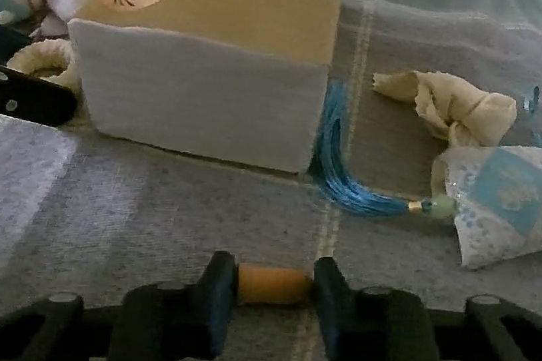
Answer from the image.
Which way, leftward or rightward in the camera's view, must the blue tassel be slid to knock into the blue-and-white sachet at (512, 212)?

Rightward.

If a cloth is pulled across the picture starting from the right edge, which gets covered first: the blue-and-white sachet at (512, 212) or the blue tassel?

The blue-and-white sachet.

